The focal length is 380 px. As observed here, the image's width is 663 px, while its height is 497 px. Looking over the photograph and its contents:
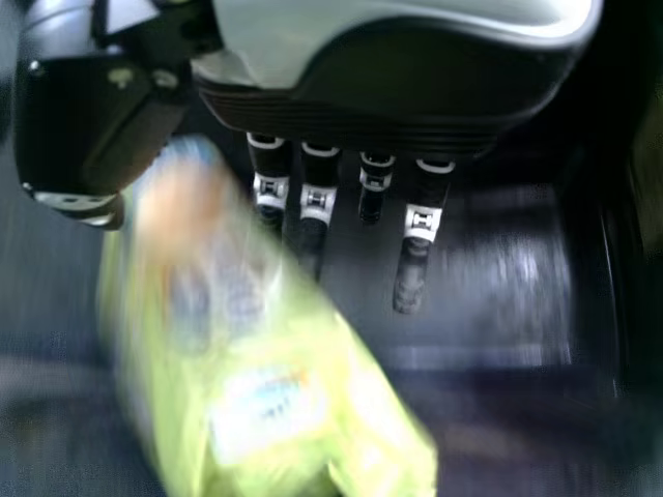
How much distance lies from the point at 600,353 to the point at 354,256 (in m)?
0.216

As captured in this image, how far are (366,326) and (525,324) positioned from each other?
0.430 ft

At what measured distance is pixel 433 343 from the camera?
0.290 meters

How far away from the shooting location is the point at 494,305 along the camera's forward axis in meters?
0.282

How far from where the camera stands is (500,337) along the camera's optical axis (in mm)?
272

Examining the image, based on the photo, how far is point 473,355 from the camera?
27.5cm

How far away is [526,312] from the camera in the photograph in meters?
0.270

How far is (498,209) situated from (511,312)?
3.38 inches

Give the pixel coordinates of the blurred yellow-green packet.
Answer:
[275, 398]

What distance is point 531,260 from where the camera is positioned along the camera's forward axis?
0.281m

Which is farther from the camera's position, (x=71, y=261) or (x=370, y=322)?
(x=370, y=322)

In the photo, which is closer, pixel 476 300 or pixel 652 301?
pixel 652 301

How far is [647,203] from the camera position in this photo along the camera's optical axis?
162 millimetres

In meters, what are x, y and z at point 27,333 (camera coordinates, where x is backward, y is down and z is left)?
(-0.150, 0.059, 0.170)

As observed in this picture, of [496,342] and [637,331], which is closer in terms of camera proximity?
[637,331]

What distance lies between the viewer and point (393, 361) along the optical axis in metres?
0.297

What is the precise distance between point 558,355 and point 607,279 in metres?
0.068

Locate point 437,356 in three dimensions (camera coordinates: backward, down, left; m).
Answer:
(-0.286, 0.106, -0.073)
